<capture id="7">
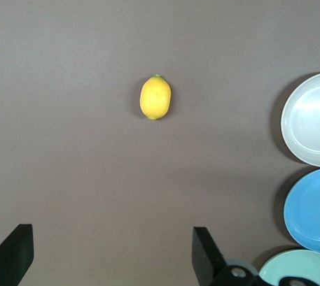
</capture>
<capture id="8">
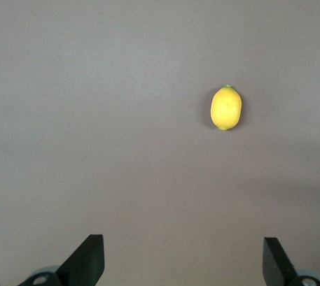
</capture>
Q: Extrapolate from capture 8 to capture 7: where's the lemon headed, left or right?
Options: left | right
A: left
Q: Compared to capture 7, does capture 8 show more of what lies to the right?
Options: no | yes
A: no
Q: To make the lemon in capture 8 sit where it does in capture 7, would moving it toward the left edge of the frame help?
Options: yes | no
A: yes
